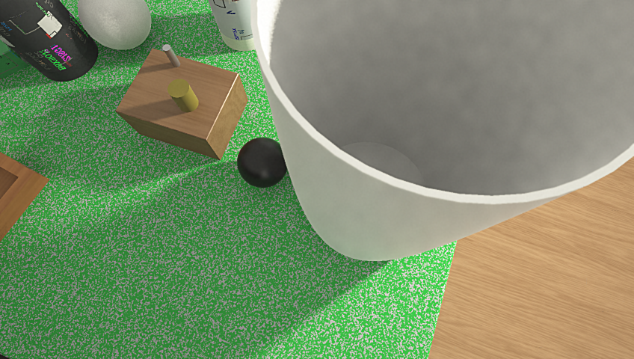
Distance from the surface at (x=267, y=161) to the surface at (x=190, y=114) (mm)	71 mm
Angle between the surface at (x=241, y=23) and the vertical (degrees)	0 deg
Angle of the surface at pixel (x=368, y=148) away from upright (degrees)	90 deg
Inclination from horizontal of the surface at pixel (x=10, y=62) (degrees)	90 deg
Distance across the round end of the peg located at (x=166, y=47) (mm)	6 mm
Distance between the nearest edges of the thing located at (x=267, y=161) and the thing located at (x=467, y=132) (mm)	14 mm
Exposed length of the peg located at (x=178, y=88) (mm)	21 mm
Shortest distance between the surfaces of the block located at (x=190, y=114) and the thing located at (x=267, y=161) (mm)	21 mm
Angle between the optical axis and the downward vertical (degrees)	19 deg
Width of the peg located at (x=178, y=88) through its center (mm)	15 mm
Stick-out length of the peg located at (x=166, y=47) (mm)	20 mm
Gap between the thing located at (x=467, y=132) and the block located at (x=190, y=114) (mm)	73 mm
